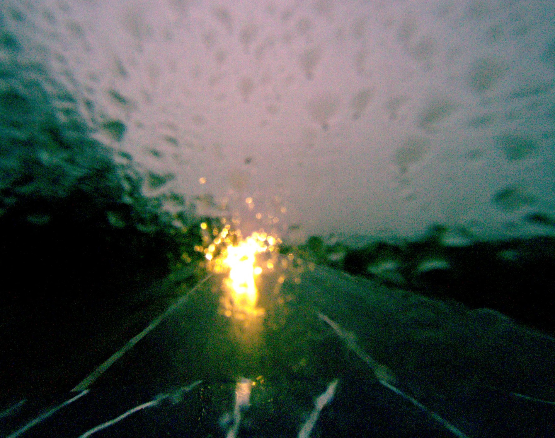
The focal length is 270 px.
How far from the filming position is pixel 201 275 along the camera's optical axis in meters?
14.6

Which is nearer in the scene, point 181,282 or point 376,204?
point 376,204

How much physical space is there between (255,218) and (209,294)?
644 centimetres

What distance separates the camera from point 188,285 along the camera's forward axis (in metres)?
11.5

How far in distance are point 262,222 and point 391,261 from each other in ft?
94.7

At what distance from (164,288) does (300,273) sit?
7.05 metres

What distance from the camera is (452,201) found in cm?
215

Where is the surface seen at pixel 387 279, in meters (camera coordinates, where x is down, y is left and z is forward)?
(2.82, -4.93, 12.77)

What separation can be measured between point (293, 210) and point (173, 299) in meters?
7.16

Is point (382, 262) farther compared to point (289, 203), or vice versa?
point (382, 262)

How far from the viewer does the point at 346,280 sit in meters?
12.0

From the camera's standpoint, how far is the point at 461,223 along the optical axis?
2.31 metres

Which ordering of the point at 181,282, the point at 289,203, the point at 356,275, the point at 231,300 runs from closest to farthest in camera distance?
the point at 289,203
the point at 231,300
the point at 181,282
the point at 356,275

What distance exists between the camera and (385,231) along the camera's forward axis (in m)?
2.47

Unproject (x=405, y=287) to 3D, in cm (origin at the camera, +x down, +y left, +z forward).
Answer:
(264, -477, 1060)

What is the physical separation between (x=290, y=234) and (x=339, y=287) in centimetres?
794

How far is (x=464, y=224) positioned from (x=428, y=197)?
0.35 m

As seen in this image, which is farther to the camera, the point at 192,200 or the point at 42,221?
the point at 192,200

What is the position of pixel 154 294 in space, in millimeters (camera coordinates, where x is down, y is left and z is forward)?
(2889, 4789, 9583)

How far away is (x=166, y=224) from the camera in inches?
1272

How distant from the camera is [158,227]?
27342 mm

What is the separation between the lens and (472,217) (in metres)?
2.28

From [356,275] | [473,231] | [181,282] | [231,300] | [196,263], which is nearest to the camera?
[473,231]
